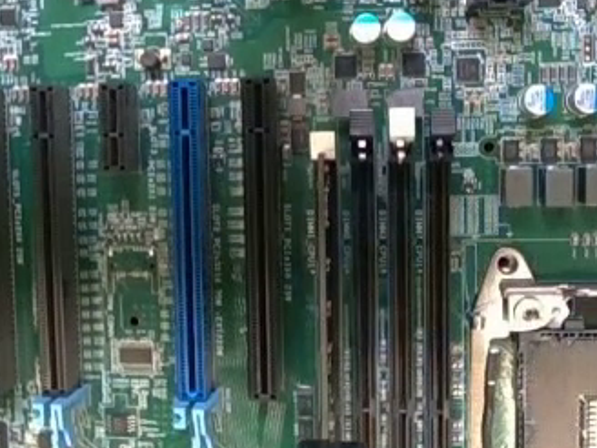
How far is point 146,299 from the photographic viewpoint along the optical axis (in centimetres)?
21.3

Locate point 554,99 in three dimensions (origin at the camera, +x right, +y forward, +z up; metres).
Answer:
(0.067, 0.189, 0.033)

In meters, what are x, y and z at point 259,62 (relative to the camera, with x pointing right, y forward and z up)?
(-0.011, 0.203, 0.046)

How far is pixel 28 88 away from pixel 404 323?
0.426 ft

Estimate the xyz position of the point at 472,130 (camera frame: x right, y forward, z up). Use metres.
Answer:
(0.048, 0.200, 0.026)

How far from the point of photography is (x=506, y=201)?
0.644 ft

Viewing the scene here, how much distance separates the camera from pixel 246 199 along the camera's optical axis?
0.199 metres

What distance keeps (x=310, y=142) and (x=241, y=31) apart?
0.038m

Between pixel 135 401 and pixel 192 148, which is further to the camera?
pixel 135 401

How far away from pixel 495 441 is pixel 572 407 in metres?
0.023

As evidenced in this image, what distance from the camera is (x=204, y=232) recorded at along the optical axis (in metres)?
0.202

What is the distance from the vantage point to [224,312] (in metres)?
0.212

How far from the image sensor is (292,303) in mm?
209

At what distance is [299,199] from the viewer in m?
0.206

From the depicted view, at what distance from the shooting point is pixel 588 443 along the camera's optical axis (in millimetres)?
205

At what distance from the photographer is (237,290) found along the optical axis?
211 millimetres

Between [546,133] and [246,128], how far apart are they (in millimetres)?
83

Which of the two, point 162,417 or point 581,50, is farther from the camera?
point 162,417

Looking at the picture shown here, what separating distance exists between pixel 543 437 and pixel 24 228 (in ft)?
0.533

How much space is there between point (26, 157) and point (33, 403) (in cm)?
7.2
